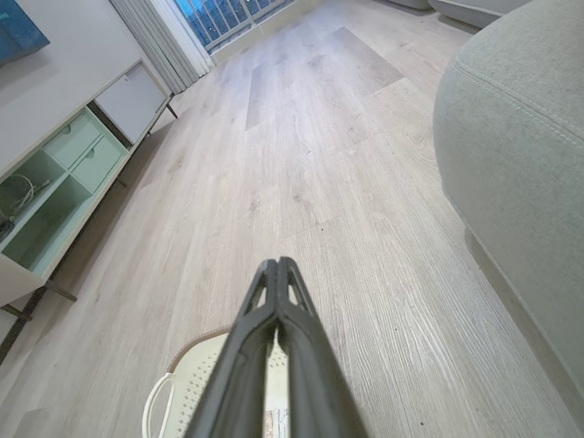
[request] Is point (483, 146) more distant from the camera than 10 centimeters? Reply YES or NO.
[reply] YES.
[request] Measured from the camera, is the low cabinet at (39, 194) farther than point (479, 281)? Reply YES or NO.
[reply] YES.
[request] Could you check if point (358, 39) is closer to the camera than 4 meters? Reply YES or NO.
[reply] YES.
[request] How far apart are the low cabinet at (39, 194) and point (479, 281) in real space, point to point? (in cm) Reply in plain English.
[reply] The straight-line distance between the low cabinet at (39, 194) and point (479, 281) is 167.5 centimeters.
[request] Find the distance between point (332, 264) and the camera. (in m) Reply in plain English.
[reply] In camera coordinates, point (332, 264) has a depth of 0.734 meters.
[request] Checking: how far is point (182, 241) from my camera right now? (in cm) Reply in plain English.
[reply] The z-distance from the camera to point (182, 241) is 113.7 centimeters.
